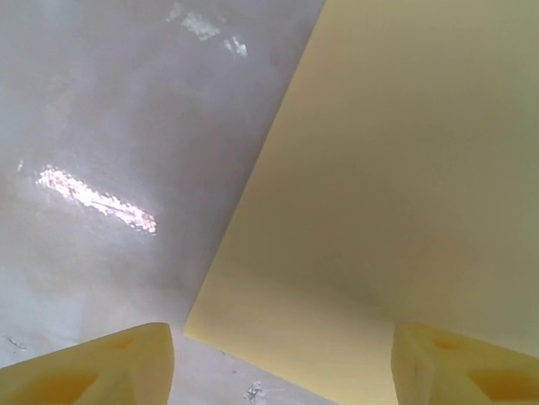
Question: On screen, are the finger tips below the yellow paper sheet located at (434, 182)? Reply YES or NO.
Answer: YES.

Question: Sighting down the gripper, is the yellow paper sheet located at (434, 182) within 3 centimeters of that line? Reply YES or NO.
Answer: NO.

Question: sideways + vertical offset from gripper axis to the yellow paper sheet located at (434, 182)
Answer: Right: 3.4 centimeters and up: 3.2 centimeters.

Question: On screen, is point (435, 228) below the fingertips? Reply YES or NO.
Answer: NO.

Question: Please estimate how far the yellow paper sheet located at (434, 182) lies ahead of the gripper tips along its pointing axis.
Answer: About 1.6 centimeters.

